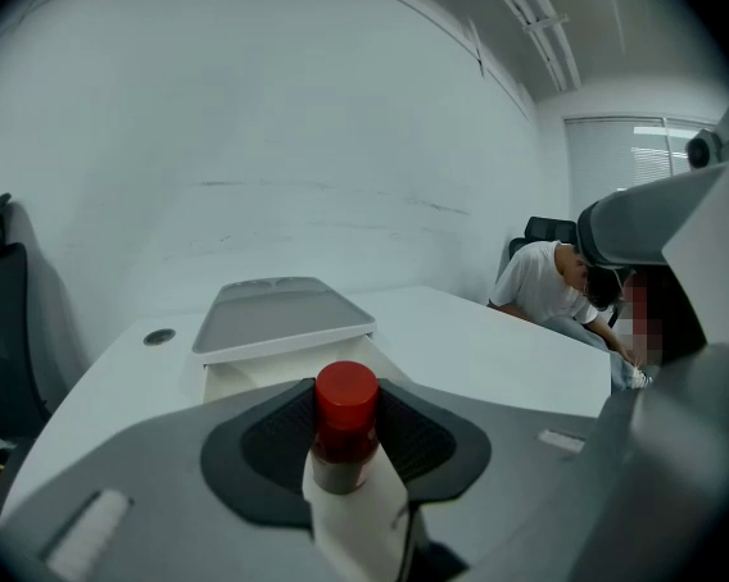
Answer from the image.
Query: Which of these is closer to the viewer: point (268, 248) or the lid at (280, 312)?
Result: the lid at (280, 312)
Query: Which of these is closer to the viewer: point (430, 354) or point (366, 415)?
Result: point (366, 415)
Query: Which of these is closer to the viewer: point (433, 201) or point (345, 348)?
Result: point (345, 348)
Query: Which of these is closer to the viewer: point (241, 241) or point (485, 240)?
Result: point (241, 241)
Query: How much is the distance from the lid at (280, 312) to point (485, 240) in inches? A rough figure will do.
Result: 45 inches
Query: How much distance lies between point (268, 248) and point (433, 201), point to point in inches? A rough figure will do.
Result: 24 inches
